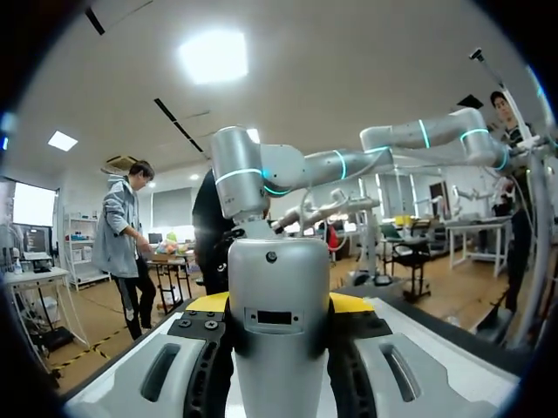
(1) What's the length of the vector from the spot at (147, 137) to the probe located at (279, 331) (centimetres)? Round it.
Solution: About 337 centimetres, straight-line.
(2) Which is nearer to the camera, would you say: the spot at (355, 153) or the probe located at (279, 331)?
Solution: The probe located at (279, 331) is nearer.
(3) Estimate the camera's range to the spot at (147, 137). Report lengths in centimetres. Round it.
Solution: 223 centimetres.
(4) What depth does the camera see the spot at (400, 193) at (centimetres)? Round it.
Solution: Looks like 434 centimetres.
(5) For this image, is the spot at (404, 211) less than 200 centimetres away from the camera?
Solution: No
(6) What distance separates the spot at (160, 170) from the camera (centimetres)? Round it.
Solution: Roughly 362 centimetres.
